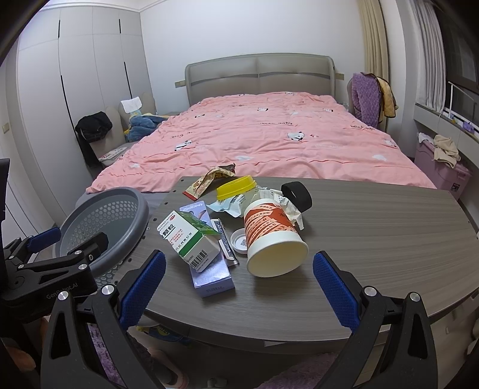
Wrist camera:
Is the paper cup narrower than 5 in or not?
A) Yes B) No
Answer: A)
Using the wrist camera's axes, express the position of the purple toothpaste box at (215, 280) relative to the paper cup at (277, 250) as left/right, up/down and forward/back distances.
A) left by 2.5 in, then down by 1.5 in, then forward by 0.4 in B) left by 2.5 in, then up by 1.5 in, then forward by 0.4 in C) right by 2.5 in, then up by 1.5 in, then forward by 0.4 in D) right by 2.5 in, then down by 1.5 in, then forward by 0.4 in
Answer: A)
